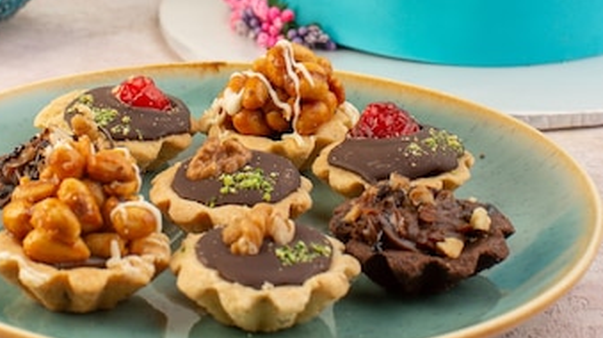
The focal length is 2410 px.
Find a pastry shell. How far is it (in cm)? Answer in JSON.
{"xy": [262, 299], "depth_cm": 81.5}
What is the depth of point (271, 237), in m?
0.843
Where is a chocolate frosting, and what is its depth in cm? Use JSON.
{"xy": [267, 258], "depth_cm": 83.2}
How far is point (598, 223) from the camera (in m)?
0.871
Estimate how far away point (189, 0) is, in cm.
128.9
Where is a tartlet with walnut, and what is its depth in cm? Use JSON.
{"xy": [262, 271], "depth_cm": 82.6}
